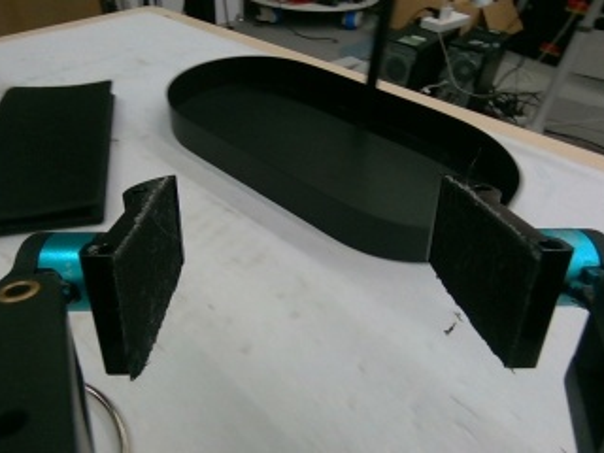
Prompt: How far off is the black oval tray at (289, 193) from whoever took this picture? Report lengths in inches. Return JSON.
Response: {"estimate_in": 10.6}

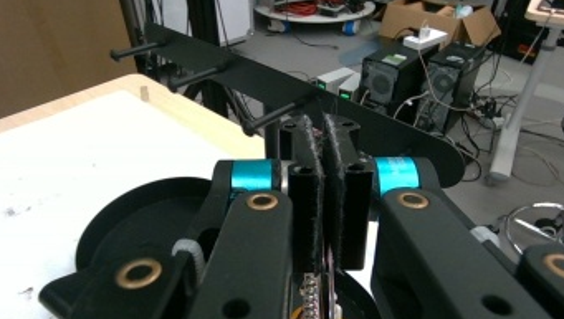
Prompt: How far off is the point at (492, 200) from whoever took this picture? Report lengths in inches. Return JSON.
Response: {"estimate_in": 52.1}

